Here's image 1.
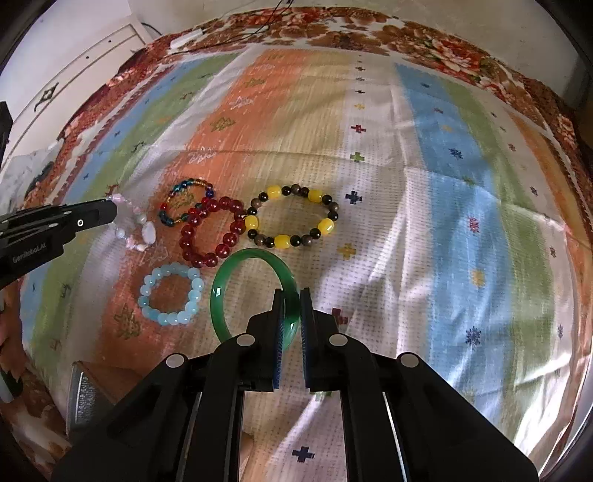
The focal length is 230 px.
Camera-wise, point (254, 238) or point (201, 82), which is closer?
Point (254, 238).
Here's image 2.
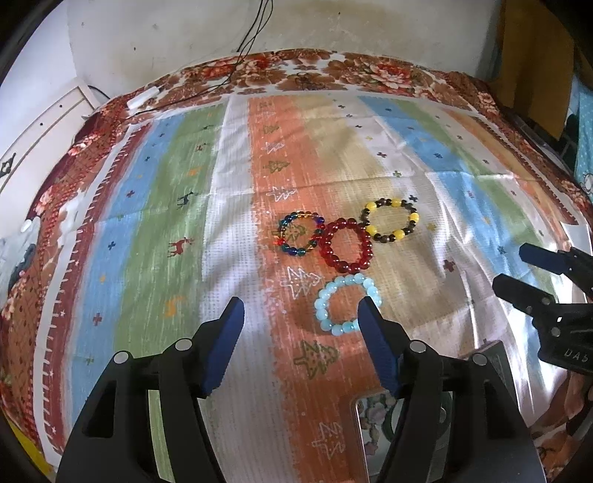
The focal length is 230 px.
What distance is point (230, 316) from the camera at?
10 centimetres.
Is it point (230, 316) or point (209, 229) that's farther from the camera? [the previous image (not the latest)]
Point (209, 229).
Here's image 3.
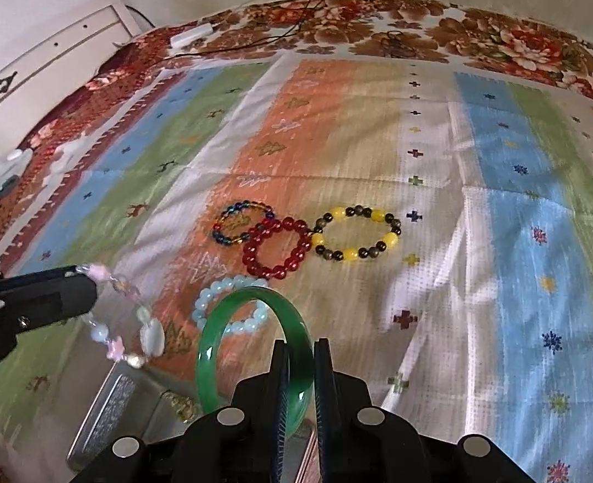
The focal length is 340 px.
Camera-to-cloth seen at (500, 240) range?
29 centimetres.
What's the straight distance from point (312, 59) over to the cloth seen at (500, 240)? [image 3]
57 centimetres.
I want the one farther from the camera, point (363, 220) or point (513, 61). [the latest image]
Point (513, 61).
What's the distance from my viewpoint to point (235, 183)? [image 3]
41 centimetres.
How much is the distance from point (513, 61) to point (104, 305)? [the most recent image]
90 centimetres.
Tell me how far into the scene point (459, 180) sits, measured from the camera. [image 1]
21 centimetres.
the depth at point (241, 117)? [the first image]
29 centimetres.
